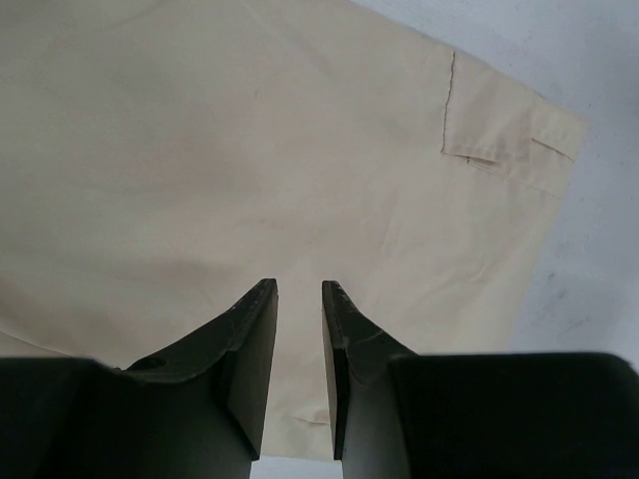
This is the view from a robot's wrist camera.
In this image, the point at (501,212) is behind the point at (497,77) by roughly 5 cm.
Between the point at (99,258) and the point at (376,22), the distance is 22 cm.
In this image, the depth of the point at (95,25) is roughly 19 cm.
The depth of the point at (430,360) is 3 cm.
Taking depth into account, the point at (430,360) and the point at (366,240) are 25 cm apart.
Looking through the camera, the point at (99,258) is about 22 cm away.
